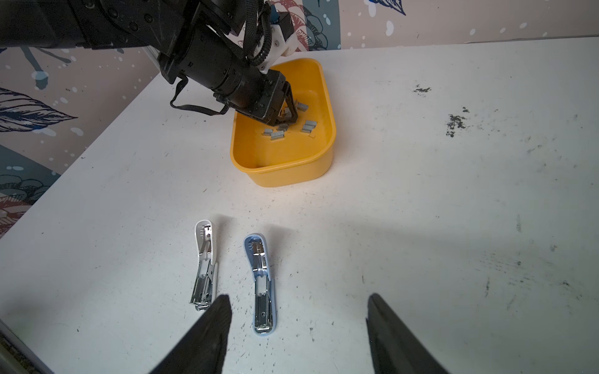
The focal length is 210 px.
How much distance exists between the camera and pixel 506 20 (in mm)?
406

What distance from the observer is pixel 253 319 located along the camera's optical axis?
25.5 centimetres

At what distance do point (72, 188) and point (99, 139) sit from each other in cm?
14.6

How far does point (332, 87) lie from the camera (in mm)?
450

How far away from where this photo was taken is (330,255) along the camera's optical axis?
10.88 inches

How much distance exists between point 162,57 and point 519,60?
22.11 inches

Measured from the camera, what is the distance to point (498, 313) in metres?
0.21

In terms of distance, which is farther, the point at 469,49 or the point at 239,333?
the point at 469,49

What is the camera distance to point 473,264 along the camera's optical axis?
0.24 metres

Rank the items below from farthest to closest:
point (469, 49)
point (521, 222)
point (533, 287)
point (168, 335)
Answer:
point (469, 49) > point (168, 335) > point (521, 222) > point (533, 287)

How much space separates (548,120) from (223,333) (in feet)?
1.54

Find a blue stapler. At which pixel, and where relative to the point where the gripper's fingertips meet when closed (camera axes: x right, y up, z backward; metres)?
[260,281], offset (-0.046, -0.064, -0.169)

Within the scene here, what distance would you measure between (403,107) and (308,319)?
35.3cm

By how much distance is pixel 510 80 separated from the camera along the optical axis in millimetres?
354

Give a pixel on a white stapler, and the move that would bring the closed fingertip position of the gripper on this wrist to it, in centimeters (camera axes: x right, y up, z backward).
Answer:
[204, 269], offset (-12.8, -5.9, -19.4)

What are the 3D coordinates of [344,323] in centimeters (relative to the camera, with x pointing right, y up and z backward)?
(5.1, -14.7, -23.5)

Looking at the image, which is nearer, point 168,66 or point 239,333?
point 168,66

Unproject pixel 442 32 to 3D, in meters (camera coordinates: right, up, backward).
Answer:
(0.309, 0.305, -0.452)

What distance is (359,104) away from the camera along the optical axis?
1.329 feet
